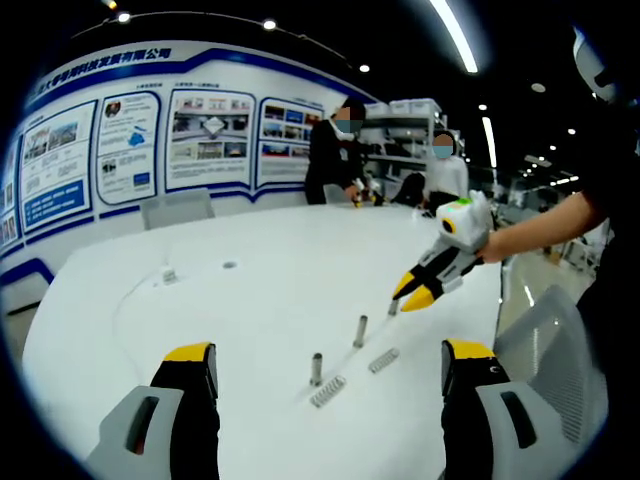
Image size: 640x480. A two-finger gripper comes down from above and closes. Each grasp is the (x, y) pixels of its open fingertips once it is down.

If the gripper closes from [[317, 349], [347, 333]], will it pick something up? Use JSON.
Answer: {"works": false, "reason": "misses"}

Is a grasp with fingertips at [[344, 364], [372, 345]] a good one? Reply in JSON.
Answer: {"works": false, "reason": "misses"}

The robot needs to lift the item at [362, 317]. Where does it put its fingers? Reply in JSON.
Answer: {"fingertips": [[347, 340], [372, 325]]}

